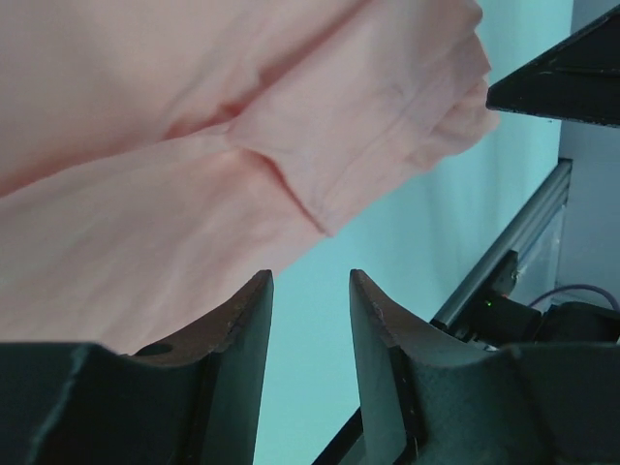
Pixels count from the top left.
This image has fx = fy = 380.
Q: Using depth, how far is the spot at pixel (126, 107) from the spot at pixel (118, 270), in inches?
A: 2.8 inches
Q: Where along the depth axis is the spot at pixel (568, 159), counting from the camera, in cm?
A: 60.9 centimeters
